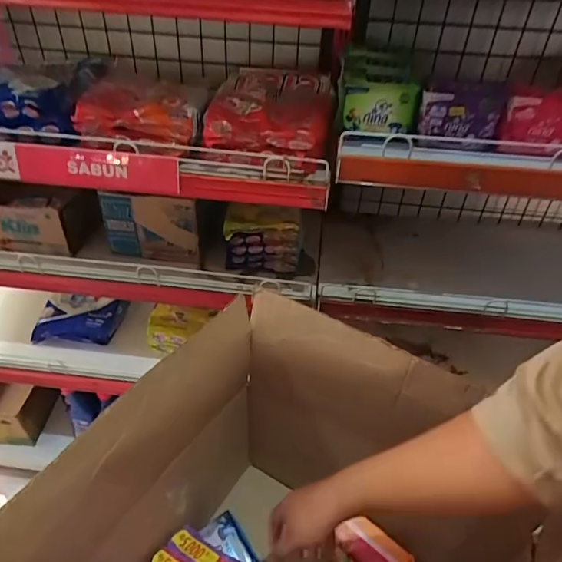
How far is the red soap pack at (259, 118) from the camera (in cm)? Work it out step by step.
Endpoints: (204, 112), (332, 112)
Actual size: about 21.2 cm
Apparent size = 332 - 204 = 128 px
Focal length: about 450 px
Depth = focal length * actual size / apparent size = 450 * 21.2 / 128 = 74.5 cm
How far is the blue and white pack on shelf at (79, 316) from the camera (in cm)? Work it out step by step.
Endpoints: (39, 318), (123, 319)
Actual size: about 19.6 cm
Apparent size = sqrt((123 - 39)^2 + (319 - 318)^2) = 84 px
Depth = focal length * actual size / apparent size = 450 * 19.6 / 84 = 105.0 cm
